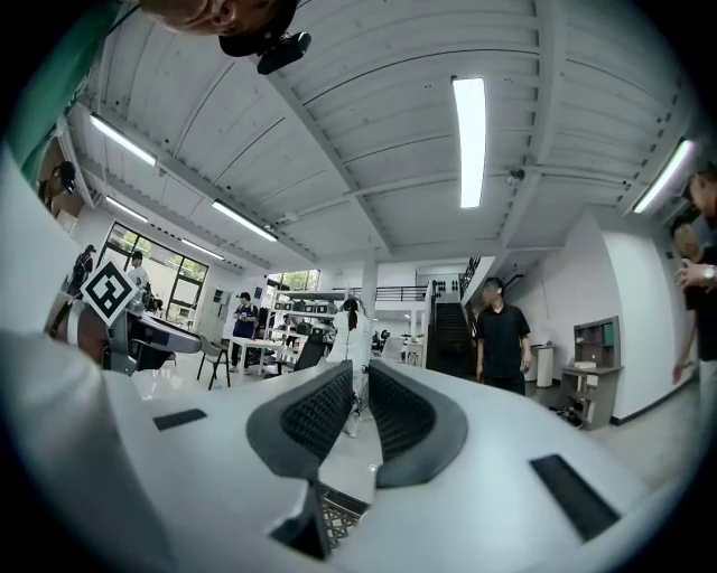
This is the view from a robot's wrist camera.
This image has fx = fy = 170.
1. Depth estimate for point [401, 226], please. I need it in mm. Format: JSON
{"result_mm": 2699}
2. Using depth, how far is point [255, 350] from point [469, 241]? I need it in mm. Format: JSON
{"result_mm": 5094}
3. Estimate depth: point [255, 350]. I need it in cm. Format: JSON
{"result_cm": 346}
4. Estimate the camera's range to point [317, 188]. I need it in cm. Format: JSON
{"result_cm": 209}
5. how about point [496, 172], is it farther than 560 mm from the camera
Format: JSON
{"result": true}
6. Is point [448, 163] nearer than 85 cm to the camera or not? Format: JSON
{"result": false}
